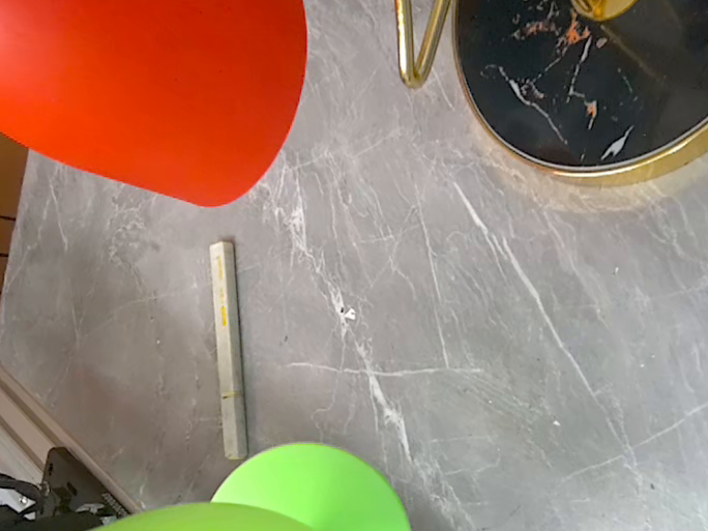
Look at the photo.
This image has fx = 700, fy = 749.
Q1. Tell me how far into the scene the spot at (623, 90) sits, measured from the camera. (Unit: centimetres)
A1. Approximately 28.9cm.

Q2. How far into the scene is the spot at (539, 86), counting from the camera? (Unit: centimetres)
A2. Approximately 31.5cm.

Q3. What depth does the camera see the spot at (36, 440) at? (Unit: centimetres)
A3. Approximately 61.6cm.

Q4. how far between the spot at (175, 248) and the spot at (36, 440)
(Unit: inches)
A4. Approximately 9.3in.

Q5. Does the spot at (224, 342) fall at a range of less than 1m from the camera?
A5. Yep.

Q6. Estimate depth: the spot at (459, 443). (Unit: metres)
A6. Approximately 0.342m.

